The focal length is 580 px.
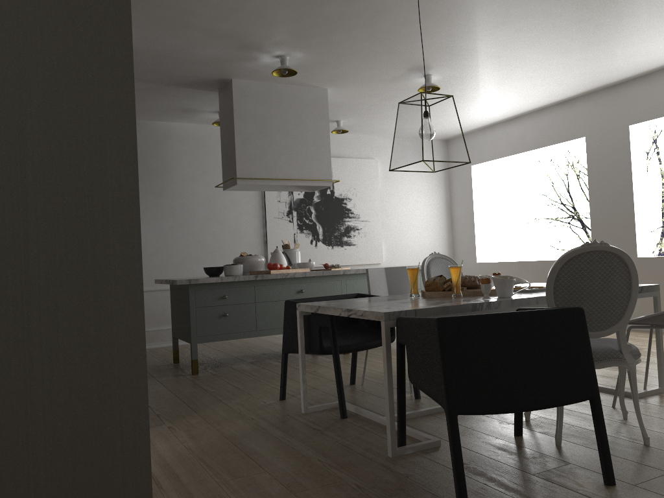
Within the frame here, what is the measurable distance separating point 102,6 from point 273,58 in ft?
12.7

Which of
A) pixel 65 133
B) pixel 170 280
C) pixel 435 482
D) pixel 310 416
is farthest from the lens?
pixel 170 280

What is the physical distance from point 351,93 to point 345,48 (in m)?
1.16

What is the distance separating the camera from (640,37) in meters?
4.35

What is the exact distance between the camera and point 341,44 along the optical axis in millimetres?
4187

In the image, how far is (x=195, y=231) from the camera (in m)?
6.22

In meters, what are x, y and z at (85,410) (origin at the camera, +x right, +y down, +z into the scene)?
(-0.30, 0.19, 0.69)

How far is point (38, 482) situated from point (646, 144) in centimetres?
632

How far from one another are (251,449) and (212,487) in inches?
16.3

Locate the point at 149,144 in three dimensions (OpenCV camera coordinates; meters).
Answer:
(-1.92, -1.09, 6.04)

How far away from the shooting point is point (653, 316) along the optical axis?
108 inches

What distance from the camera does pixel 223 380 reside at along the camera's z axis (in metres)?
4.06

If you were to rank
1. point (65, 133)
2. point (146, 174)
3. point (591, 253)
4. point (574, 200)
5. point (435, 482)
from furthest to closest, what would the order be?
point (574, 200)
point (146, 174)
point (591, 253)
point (435, 482)
point (65, 133)

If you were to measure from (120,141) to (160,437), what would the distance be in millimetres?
2338

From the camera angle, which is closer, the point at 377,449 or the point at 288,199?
the point at 377,449

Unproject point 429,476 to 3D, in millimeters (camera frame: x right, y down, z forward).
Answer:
(354, 825, 2086)

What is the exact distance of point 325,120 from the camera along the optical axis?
522 centimetres

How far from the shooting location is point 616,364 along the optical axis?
7.65 ft

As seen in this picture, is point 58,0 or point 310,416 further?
point 310,416

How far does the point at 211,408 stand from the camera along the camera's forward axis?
3.27 m

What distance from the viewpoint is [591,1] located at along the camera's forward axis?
3682 millimetres

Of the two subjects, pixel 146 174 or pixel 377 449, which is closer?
pixel 377 449

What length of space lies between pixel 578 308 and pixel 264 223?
487cm
